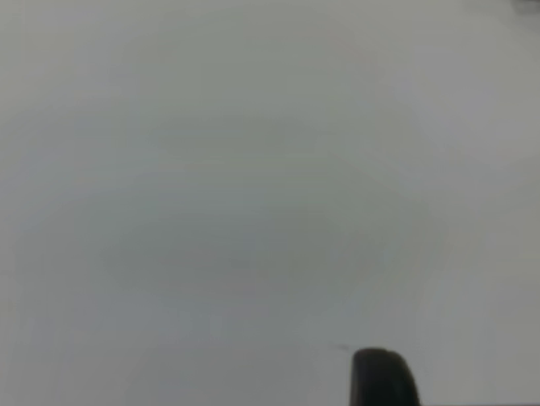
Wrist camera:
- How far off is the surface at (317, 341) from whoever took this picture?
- about 19.0 inches
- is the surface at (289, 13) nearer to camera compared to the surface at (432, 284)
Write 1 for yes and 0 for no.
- 0
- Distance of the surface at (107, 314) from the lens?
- about 19.1 inches
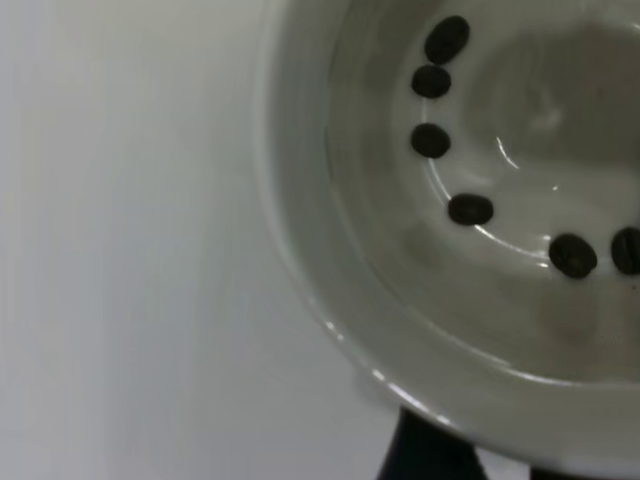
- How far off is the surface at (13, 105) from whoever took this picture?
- about 9.1 inches
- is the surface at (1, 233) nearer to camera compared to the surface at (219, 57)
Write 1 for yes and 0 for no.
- 0
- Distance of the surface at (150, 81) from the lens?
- about 8.2 inches
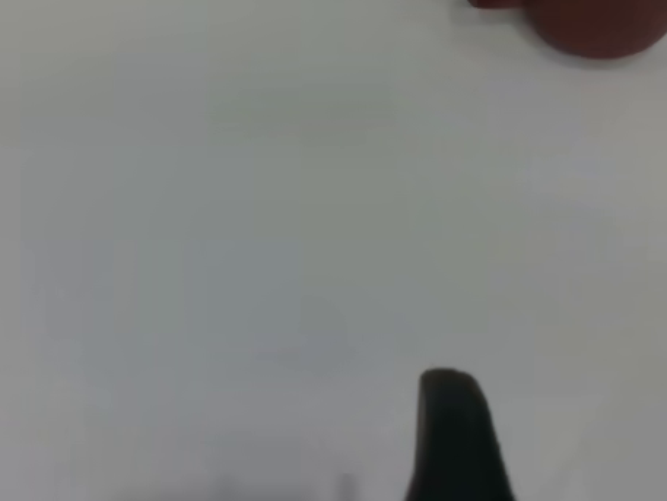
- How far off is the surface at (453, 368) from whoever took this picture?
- about 18.6 inches
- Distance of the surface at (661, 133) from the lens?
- about 20.4 inches
